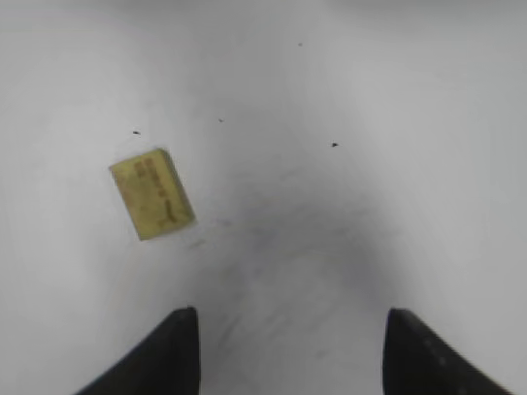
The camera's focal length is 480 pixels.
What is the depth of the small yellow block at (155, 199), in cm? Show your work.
True span ≈ 3.1 cm
Opposite edges: (137, 157), (169, 231)
Span in the image = √((169 − 137)² + (231 − 157)²) = 81 px
Distance = focal length × true span / span in the image = 480 × 3.1 / 81 = 18.4 cm
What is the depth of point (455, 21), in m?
0.218
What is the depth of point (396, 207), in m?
0.216
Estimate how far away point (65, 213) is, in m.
0.189
